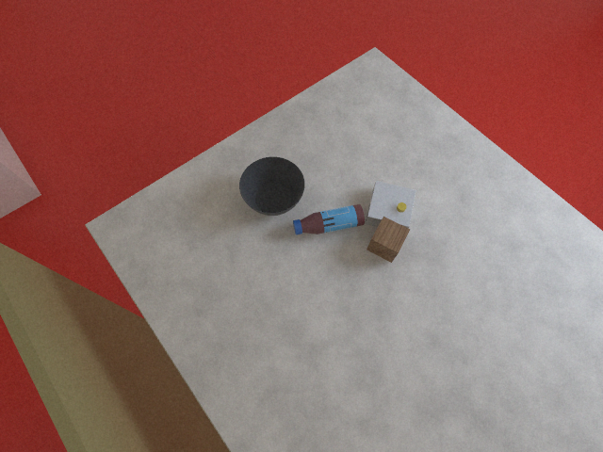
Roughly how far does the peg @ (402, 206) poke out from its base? 0.009 metres
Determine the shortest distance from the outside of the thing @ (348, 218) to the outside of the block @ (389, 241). 0.027 metres
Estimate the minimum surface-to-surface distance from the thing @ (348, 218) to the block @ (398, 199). 0.008 metres
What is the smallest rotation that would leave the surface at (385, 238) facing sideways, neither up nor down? 90°
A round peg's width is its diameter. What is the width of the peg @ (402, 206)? 0.018 metres
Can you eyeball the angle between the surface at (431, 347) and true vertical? 90°
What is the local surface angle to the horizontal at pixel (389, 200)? 0°
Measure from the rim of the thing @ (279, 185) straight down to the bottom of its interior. 0.059 metres
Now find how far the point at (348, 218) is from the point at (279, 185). 0.173 metres
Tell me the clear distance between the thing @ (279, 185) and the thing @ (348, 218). 0.020 metres
